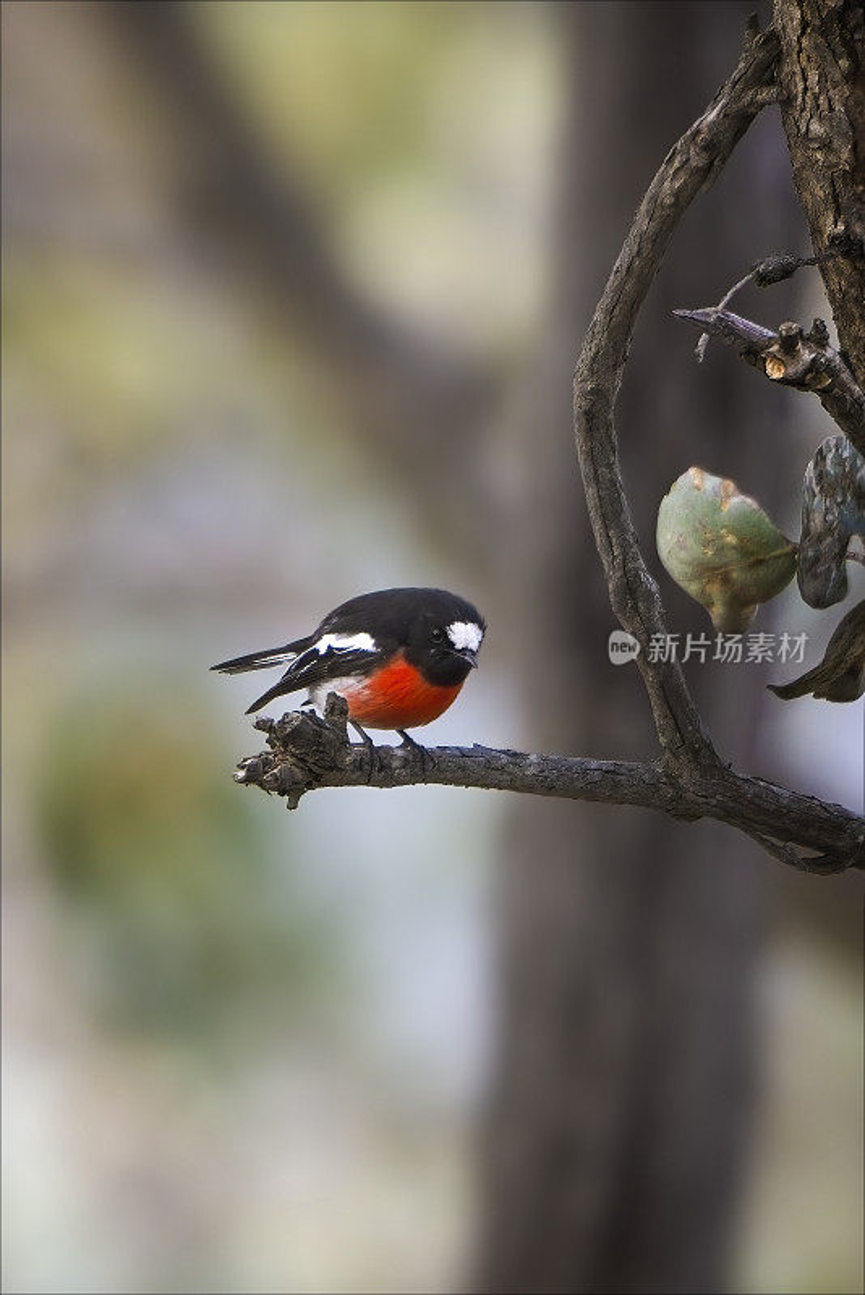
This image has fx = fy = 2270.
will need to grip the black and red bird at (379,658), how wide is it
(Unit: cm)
Around 6.3 cm.

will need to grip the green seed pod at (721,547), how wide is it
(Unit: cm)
Around 5.4 cm.

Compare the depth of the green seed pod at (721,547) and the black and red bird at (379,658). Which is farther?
The black and red bird.

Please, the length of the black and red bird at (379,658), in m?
Around 0.120 m.

